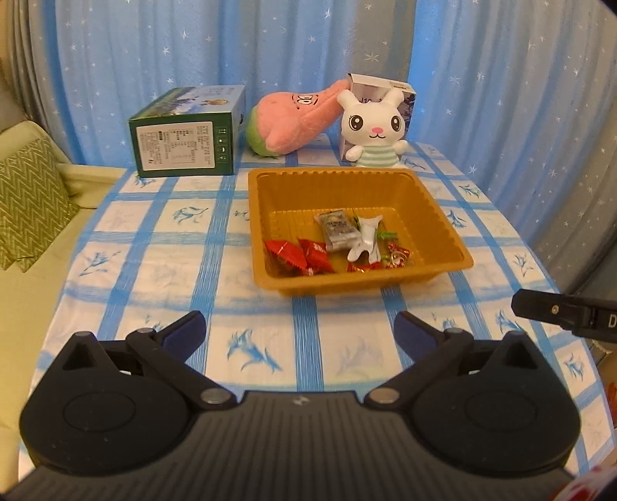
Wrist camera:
1. For point <119, 131> and point <329, 326>, whose distance to the camera is larger?
Point <119, 131>
2. Depth reading at point <380, 74>? Use cm.
62.0 cm
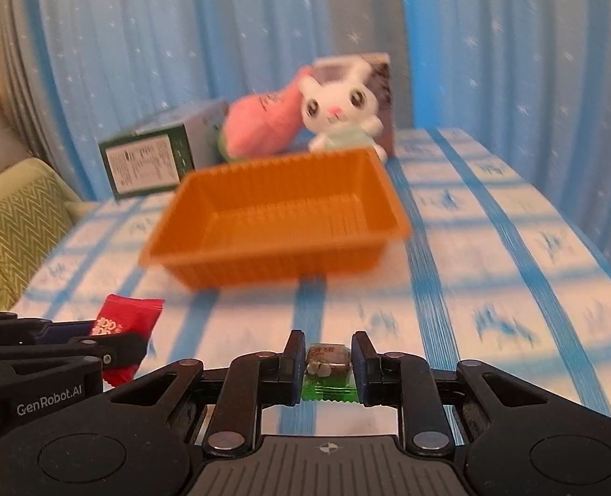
3. For point <92, 237> and point <383, 380>, whose distance to the camera is larger?
Point <92, 237>
4. Depth reading at point <442, 42>? Use cm.
65.4 cm
